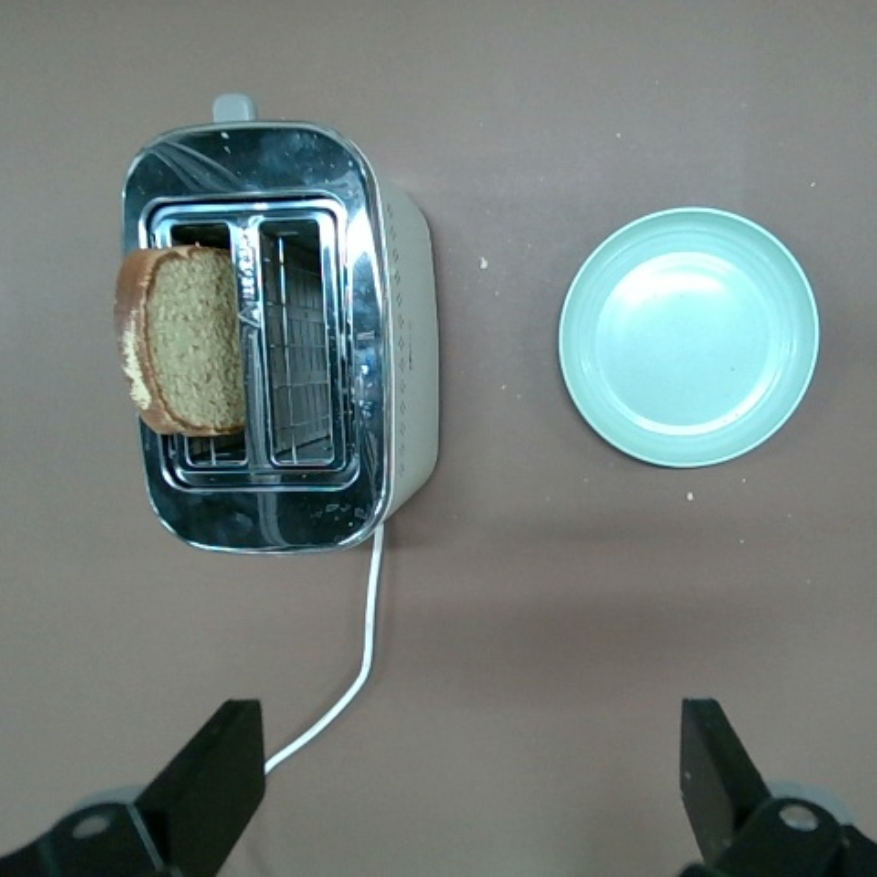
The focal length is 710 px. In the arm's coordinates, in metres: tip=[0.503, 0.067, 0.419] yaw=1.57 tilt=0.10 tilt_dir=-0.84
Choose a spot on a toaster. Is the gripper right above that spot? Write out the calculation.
Toaster: at (327, 245)
Spot straight below the gripper: (547, 440)
Error right in the picture ≈ -0.112 m
Error up in the picture ≈ 0.139 m
Picture right, in the arm's axes = (cos(yaw), sin(yaw)) = (cos(1.57), sin(1.57)) = (0.001, 1.000)
Picture up, in the arm's axes = (-sin(yaw), cos(yaw)) = (-1.000, 0.001)
Move = error right * picture right + error up * picture up = -0.112 * (0.001, 1.000) + 0.139 * (-1.000, 0.001) = (-0.139, -0.112) m
Goal = tip + move = (0.503, 0.067) + (-0.139, -0.112) = (0.364, -0.045) m
Distance to move = sqrt((-0.139)^2 + (-0.112)^2) = 0.179 m
Lined up (within 0.02 m)? 0.179 >= 0.02, so no
